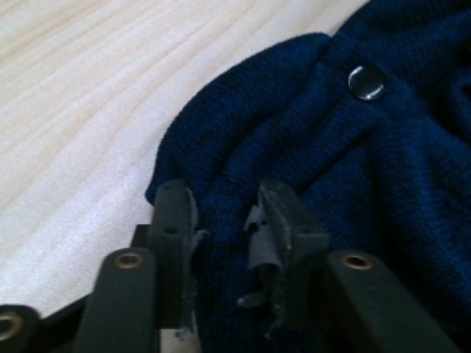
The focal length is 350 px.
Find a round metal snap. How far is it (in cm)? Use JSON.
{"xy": [366, 81], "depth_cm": 9.7}
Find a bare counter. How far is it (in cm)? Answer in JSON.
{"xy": [0, 120], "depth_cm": 13.1}
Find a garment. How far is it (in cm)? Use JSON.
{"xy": [366, 183], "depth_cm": 8.8}
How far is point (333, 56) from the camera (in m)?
0.101
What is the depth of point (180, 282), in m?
0.074
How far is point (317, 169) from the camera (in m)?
0.094
